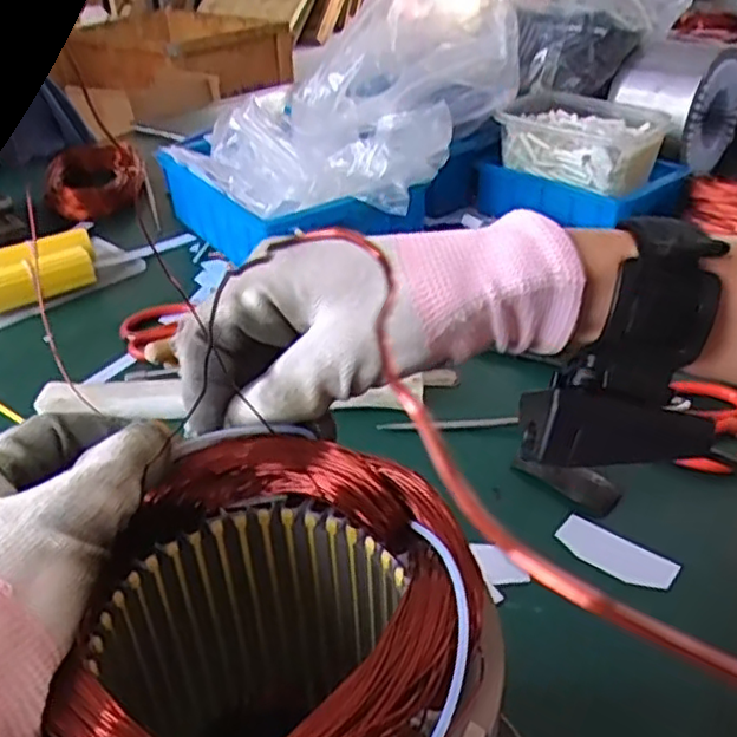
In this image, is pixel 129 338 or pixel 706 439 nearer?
pixel 706 439

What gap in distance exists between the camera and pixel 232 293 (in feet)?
0.886

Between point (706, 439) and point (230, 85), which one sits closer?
point (706, 439)

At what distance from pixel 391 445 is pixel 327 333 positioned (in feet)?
0.982

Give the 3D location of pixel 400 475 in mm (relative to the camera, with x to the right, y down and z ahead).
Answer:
(11, 38, 264)

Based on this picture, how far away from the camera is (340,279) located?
0.873 feet

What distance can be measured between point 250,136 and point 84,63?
2.263 metres

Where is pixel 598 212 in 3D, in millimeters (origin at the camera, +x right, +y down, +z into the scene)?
(231, -158, 763)

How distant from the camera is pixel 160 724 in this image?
31.7cm

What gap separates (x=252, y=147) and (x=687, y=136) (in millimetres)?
493

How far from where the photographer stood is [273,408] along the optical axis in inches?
10.70

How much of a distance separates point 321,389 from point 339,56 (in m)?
0.616

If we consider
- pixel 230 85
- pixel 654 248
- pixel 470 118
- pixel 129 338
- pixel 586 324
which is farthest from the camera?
pixel 230 85

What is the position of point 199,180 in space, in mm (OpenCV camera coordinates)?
(-174, -194, 776)

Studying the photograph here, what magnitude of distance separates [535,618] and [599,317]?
0.216m

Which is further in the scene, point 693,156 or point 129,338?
point 693,156

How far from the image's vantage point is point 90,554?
0.211 meters

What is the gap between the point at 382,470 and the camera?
267mm

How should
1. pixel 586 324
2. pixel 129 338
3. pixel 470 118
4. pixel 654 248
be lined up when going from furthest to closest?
pixel 470 118, pixel 129 338, pixel 586 324, pixel 654 248

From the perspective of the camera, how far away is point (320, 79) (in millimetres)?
774

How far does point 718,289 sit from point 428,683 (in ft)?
0.545

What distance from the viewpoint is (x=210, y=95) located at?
7.512 ft

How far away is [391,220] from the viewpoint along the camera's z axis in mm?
724
